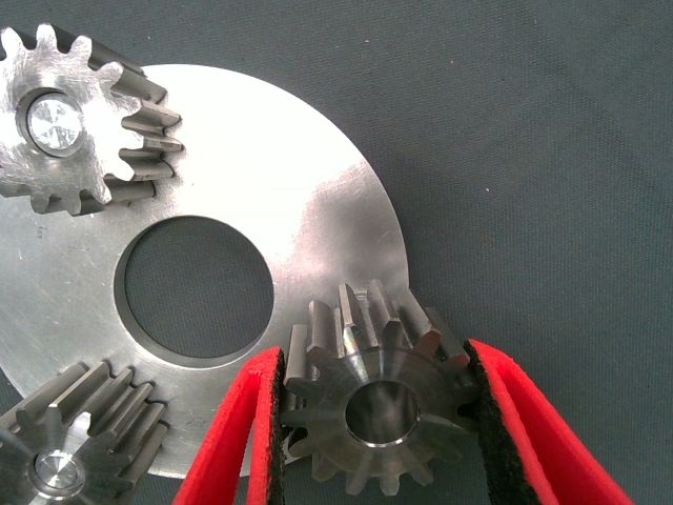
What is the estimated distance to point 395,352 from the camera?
0.267 ft

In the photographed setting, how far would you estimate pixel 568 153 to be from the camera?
13.5cm

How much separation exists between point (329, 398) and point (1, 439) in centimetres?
9.5

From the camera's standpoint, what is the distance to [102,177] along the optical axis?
9.6 cm

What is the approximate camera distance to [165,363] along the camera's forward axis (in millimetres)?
137

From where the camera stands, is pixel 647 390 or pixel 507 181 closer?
pixel 507 181

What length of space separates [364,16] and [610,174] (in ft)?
0.319

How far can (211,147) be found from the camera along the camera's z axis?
0.122 m

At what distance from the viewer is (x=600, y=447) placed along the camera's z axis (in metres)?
0.160

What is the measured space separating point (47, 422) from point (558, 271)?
6.53 inches

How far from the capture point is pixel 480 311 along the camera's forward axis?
0.144 m

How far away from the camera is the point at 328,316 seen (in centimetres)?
10.0

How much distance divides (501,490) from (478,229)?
0.086m

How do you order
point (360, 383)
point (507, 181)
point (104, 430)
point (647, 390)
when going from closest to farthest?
1. point (360, 383)
2. point (104, 430)
3. point (507, 181)
4. point (647, 390)

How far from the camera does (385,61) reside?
0.125m

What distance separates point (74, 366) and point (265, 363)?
0.277 ft

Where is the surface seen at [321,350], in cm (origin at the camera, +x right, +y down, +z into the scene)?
(-0.4, 1.8, 8.2)

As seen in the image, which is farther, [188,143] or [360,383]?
[188,143]

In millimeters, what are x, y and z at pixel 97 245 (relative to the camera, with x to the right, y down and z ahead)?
(-76, -4, 126)

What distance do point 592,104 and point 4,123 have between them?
16.5cm

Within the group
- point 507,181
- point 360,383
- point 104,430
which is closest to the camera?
point 360,383

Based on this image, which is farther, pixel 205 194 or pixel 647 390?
pixel 647 390

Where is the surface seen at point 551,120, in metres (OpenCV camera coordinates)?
(0.069, -0.046, 0.132)
